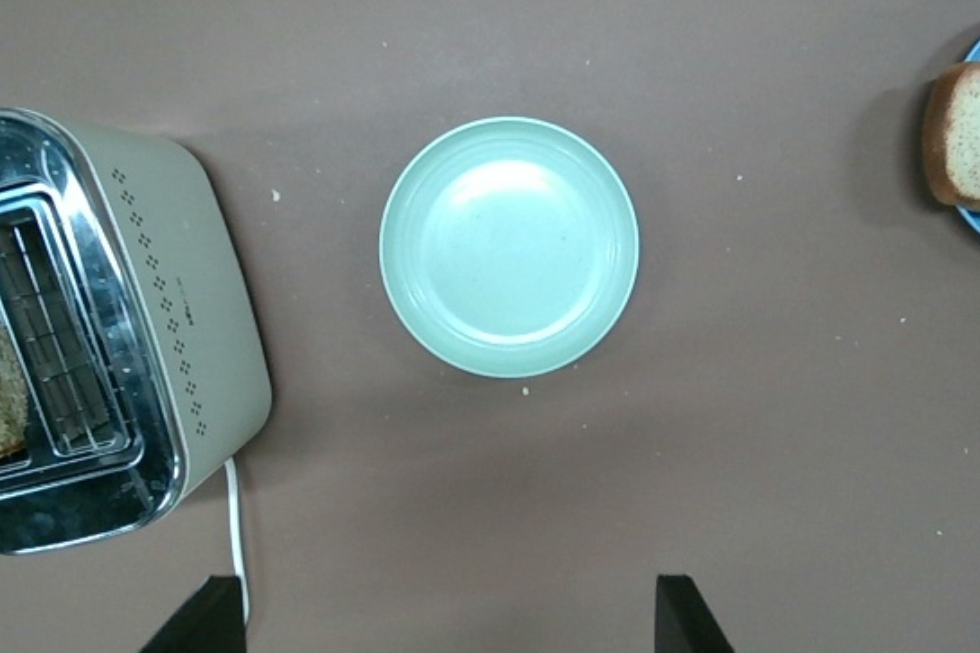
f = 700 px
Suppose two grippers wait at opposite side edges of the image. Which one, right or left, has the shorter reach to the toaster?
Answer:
Left.
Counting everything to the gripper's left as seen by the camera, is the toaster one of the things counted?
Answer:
Yes.
